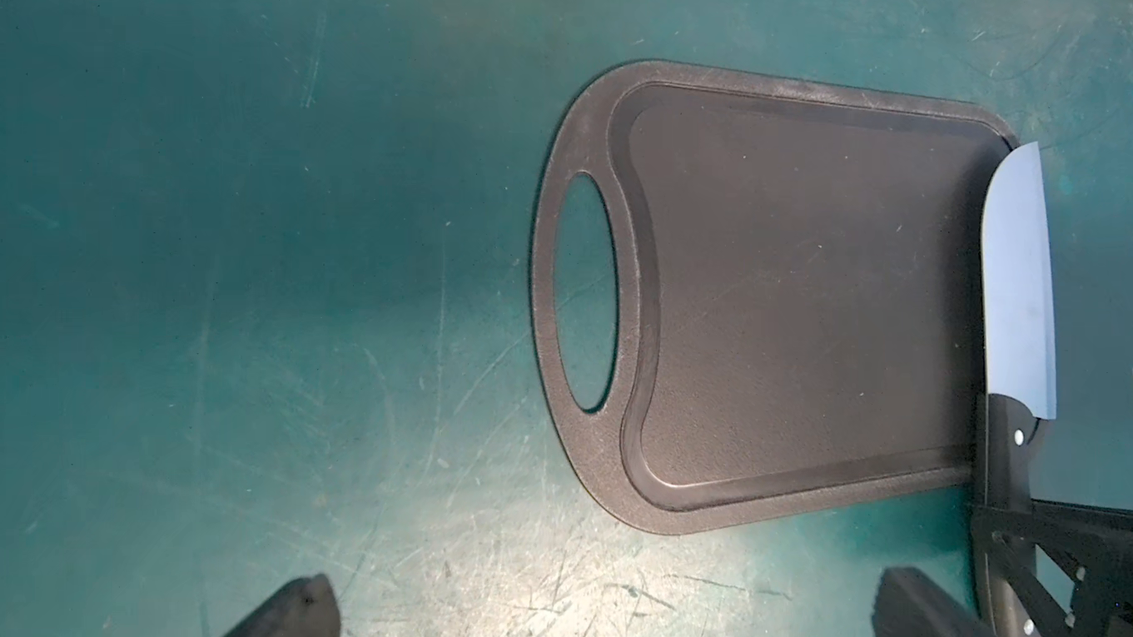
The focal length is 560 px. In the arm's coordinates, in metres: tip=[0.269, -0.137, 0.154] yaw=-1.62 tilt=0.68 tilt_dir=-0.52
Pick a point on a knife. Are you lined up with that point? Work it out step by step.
Knife: pixel (1018, 285)
Going straight down, the gripper lands at: (488, 426)
Error right in the picture ≈ 0.297 m
Error up in the picture ≈ 0.060 m
Picture right, in the arm's axes = (cos(yaw), sin(yaw)) = (cos(-1.62), sin(-1.62)) = (-0.049, -0.999)
Picture up, in the arm's axes = (-sin(yaw), cos(yaw)) = (0.999, -0.049)
Move = error right × picture right + error up × picture up = 0.297 × (-0.049, -0.999) + 0.060 × (0.999, -0.049) = (0.045, -0.300) m
Goal = tip + move = (0.269, -0.137) + (0.045, -0.300) = (0.314, -0.437) m
Length of the move = √(0.045² + (-0.300)²) = 0.303 m
Lined up (within 0.02 m)? 0.303 ≥ 0.02, so no
